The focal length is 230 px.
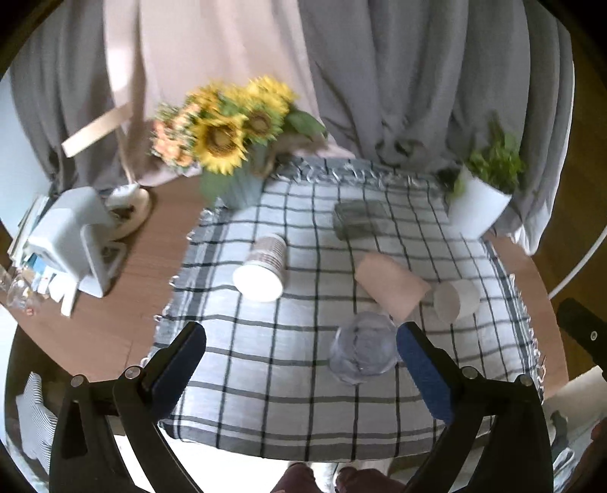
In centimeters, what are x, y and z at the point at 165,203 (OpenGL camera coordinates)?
(-35.9, 14.5, -53.5)

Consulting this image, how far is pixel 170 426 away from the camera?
0.225 metres

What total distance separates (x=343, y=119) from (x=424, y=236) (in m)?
0.353

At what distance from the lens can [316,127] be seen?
1.457ft

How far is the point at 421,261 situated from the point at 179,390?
1.486 ft

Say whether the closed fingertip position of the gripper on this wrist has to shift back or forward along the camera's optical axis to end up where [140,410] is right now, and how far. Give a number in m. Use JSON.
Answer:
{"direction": "back", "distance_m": 0.085}

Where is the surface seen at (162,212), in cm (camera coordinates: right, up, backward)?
(-34.9, 11.5, -51.0)

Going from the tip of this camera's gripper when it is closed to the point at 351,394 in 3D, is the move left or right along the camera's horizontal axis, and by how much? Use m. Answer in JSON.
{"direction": "right", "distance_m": 0.069}

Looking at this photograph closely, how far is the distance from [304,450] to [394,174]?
0.630 meters

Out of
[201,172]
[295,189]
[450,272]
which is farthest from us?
[295,189]

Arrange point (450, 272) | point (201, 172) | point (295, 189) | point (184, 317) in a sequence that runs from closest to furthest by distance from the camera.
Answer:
point (184, 317) < point (201, 172) < point (450, 272) < point (295, 189)

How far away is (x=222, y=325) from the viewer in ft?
1.094

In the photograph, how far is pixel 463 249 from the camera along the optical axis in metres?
0.441

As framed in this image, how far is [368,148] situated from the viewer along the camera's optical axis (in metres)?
0.533

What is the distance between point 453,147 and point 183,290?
0.746 meters

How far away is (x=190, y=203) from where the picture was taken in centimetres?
52.8

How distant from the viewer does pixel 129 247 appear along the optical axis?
1.430ft

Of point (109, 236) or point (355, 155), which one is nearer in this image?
point (109, 236)

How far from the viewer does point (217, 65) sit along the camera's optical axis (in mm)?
357

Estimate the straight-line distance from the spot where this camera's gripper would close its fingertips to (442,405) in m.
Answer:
0.090

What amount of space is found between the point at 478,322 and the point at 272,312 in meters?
0.377

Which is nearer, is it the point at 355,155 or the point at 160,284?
the point at 160,284

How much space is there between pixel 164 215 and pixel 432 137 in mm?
672

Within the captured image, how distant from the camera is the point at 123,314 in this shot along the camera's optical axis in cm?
33.4

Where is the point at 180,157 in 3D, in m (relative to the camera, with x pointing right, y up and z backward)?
(-0.185, 0.153, -0.300)

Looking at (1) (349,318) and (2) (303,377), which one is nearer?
(2) (303,377)

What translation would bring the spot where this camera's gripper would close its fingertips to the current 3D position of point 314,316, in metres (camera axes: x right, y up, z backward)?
(0.021, -0.055, -0.218)
